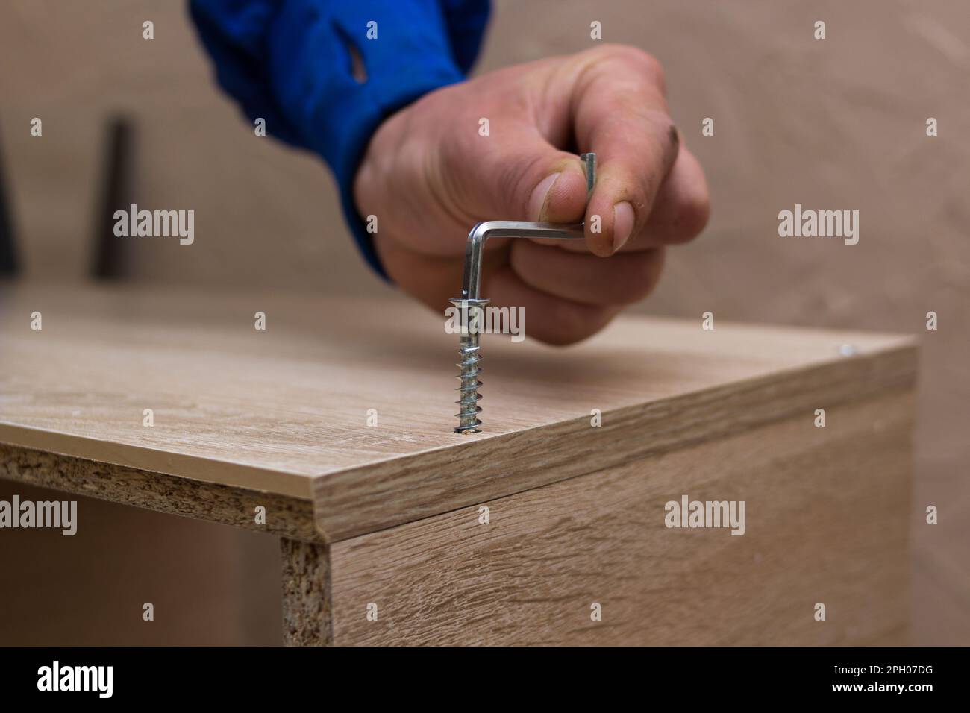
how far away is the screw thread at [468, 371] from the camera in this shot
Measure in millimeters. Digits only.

400

